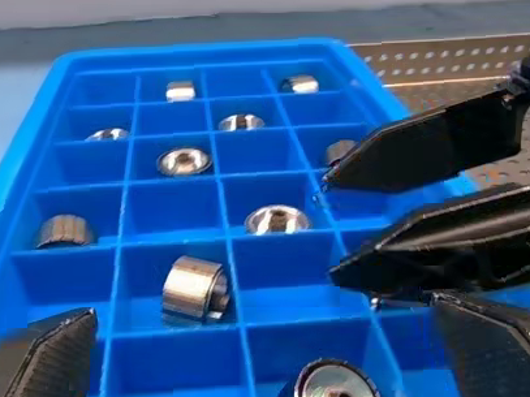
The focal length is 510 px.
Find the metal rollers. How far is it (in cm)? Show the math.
Location: (193, 288)
Edges: (164, 284), (231, 298)
Size in the image = √((231 - 164)² + (298 - 284)²) = 68 px
True size ≈ 3.0 cm
Depth = focal length × true size / size in the image = 510 × 3.0 / 68 = 22.5 cm
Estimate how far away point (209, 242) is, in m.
0.234
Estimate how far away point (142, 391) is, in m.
0.211
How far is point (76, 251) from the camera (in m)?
0.228
